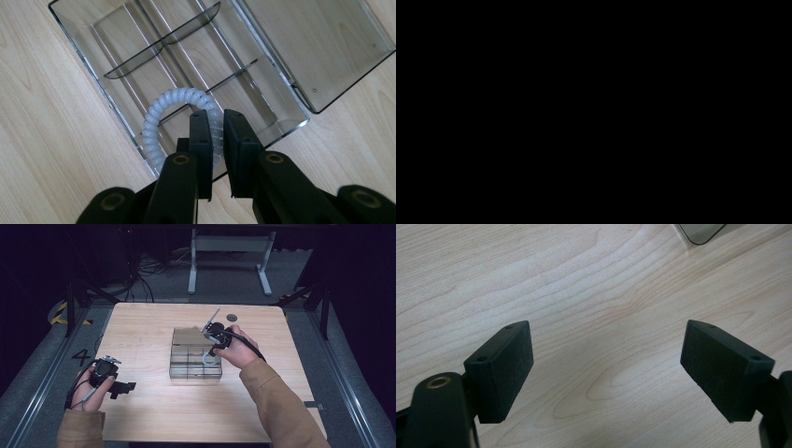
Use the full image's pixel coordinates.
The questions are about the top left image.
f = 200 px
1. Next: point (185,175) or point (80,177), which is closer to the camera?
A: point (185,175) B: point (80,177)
A: point (185,175)
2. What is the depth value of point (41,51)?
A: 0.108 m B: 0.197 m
B: 0.197 m
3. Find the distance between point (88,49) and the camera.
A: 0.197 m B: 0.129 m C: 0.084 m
A: 0.197 m
